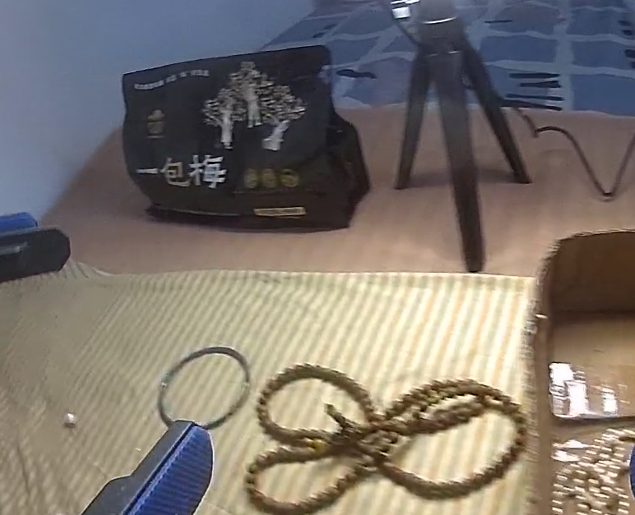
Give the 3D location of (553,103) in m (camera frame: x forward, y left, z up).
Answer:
(0.528, -0.270, 0.185)

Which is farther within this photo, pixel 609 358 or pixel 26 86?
pixel 26 86

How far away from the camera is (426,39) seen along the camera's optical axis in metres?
0.313

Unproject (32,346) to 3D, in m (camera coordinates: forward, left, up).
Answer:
(0.423, 0.275, -0.079)

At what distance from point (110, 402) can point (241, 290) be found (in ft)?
0.448

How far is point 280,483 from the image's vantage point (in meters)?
0.267

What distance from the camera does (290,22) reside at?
1075 millimetres

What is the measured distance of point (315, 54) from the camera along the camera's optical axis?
1.216 feet

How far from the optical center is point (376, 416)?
277 mm

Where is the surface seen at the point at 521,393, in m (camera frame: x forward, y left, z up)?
(0.263, -0.114, -0.078)

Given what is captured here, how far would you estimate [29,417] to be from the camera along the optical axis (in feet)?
1.179

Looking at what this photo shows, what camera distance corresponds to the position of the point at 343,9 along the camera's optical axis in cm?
106.9

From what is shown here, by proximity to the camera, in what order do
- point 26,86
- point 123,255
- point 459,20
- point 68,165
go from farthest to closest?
point 68,165 > point 26,86 > point 123,255 > point 459,20

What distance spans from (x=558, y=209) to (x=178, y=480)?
0.372 metres

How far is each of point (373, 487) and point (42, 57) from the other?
668 mm

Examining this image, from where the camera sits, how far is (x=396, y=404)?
28.2 centimetres

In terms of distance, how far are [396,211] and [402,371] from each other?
0.558ft

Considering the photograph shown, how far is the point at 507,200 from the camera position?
0.404 metres

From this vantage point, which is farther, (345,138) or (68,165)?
(68,165)

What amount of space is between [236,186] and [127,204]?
0.660 ft

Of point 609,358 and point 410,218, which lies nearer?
point 609,358

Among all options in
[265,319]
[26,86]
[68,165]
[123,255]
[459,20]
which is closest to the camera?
[459,20]

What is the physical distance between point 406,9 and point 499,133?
13.8 cm
